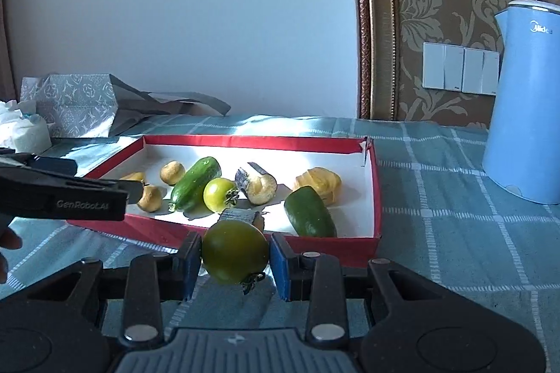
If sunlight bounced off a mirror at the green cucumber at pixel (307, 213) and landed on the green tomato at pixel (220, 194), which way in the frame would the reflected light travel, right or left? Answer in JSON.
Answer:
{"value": "left"}
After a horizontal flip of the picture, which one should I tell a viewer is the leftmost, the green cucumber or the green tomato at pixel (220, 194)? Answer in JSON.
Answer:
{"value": "the green cucumber"}
